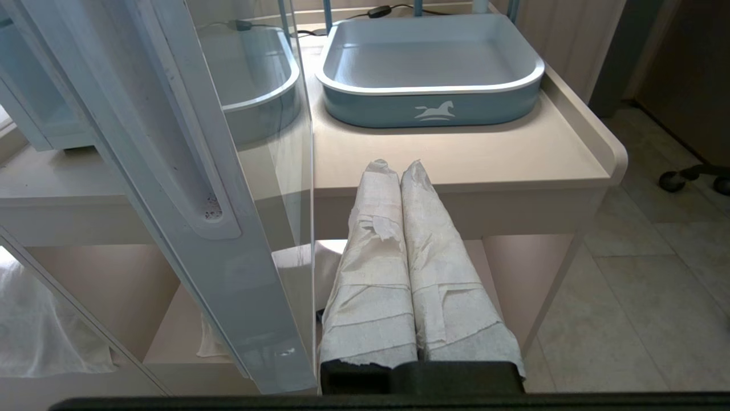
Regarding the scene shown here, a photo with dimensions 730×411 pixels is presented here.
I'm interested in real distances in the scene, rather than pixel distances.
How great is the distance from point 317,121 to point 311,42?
1.151 ft

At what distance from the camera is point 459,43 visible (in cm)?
75.7

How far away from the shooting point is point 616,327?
1.222 meters

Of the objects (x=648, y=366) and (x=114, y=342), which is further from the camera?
(x=648, y=366)

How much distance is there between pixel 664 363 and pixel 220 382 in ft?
4.218

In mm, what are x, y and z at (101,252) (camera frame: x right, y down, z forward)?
(-502, 81, 701)

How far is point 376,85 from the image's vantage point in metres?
0.645

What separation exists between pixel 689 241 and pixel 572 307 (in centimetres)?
61.2

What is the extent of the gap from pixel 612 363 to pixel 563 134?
994 mm

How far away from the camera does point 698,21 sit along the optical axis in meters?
1.751

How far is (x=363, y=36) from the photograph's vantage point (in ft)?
2.540

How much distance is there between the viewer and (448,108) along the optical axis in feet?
1.686

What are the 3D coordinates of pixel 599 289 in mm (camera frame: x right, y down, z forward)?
(828, 286, 1318)

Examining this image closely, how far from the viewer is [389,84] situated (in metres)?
0.641

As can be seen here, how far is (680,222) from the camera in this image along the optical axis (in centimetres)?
151.1

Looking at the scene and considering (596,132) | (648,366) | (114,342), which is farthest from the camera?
(648,366)

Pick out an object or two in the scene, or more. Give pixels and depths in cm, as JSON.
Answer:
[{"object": "blue tray", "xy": [428, 75], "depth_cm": 66.9}]

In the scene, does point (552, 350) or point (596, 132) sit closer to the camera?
point (596, 132)
